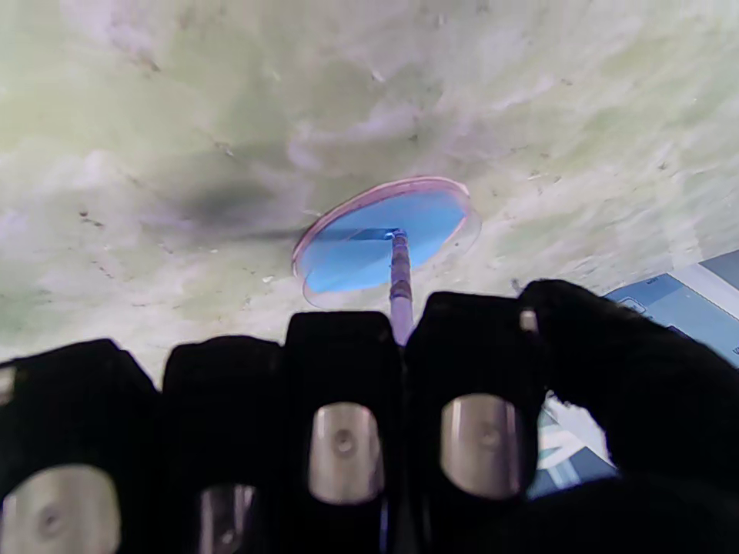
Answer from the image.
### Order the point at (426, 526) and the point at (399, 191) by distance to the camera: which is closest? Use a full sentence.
Of the two, the point at (426, 526) and the point at (399, 191), the one nearest the camera is the point at (426, 526).

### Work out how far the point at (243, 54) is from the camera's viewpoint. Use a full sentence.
Relative to the camera, the point at (243, 54) sits at a depth of 9.4 centimeters.

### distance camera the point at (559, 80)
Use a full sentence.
The distance from the camera to the point at (559, 80) is 14.8 centimeters.

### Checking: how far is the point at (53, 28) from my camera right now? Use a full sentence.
The camera is separated from the point at (53, 28) by 7.3 centimeters.

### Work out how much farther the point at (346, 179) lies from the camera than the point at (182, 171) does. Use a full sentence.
Depth-wise, the point at (346, 179) exceeds the point at (182, 171) by 3.4 centimeters.

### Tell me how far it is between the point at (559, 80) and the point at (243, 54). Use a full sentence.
The estimated distance from the point at (243, 54) to the point at (559, 80) is 10.8 centimeters.

